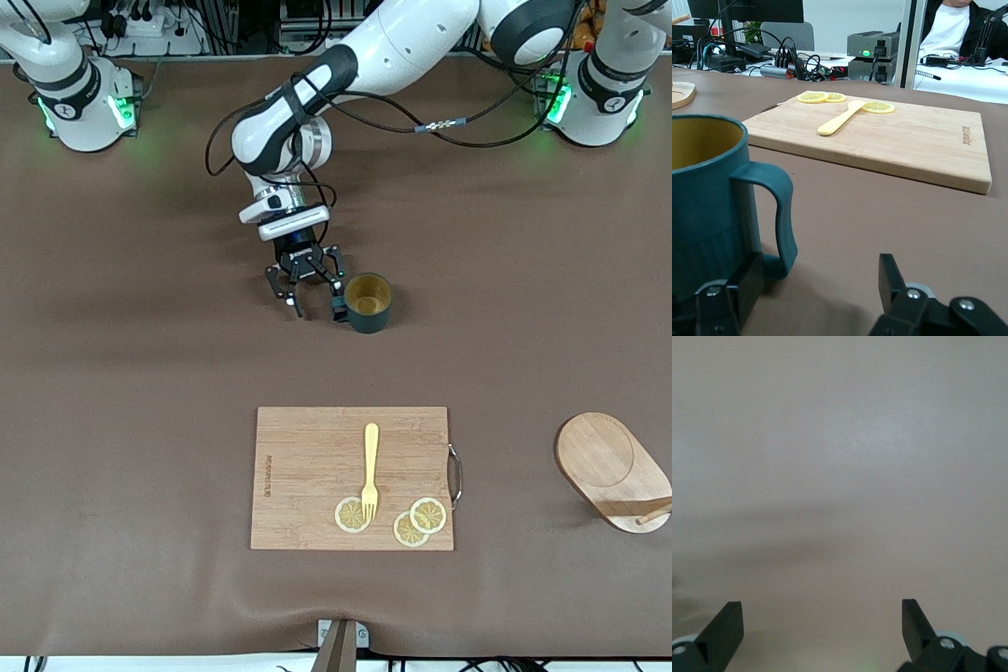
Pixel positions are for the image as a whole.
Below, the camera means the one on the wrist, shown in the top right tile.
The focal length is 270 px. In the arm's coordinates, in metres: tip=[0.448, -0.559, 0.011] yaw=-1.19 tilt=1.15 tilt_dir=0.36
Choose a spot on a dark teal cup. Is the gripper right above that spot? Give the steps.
Dark teal cup: at (674, 209)
Going straight down, the gripper lands at: (821, 294)
Error right in the image ≈ -0.063 m
Error up in the image ≈ -0.017 m (measured in the arm's xy plane; from this camera angle, the point appears above the landing spot)
Image right, in the arm's axes = (cos(yaw), sin(yaw)) = (cos(-1.19), sin(-1.19)) = (0.372, -0.928)
Image up, in the arm's axes = (-sin(yaw), cos(yaw)) = (0.928, 0.372)
Move = error right × image right + error up × image up = -0.063 × (0.372, -0.928) + (-0.017) × (0.928, 0.372) = (-0.039, 0.052) m
New position = tip + move = (0.448, -0.559) + (-0.039, 0.052) = (0.409, -0.507) m
Length of the move = √((-0.039)² + 0.052²) = 0.065 m
Lined up (within 0.02 m)? 0.065 ≥ 0.02, so no
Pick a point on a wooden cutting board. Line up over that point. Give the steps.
Wooden cutting board: at (927, 142)
Going straight down, the gripper lands at: (821, 294)
Error right in the image ≈ 0.126 m
Error up in the image ≈ 0.205 m
Image right, in the arm's axes = (cos(yaw), sin(yaw)) = (cos(-1.19), sin(-1.19)) = (0.372, -0.928)
Image up, in the arm's axes = (-sin(yaw), cos(yaw)) = (0.928, 0.372)
Move = error right × image right + error up × image up = 0.126 × (0.372, -0.928) + 0.205 × (0.928, 0.372) = (0.237, -0.041) m
New position = tip + move = (0.448, -0.559) + (0.237, -0.041) = (0.685, -0.600) m
Length of the move = √(0.237² + (-0.041)²) = 0.241 m
Lined up before the move (within 0.02 m)? 0.241 ≥ 0.02, so no
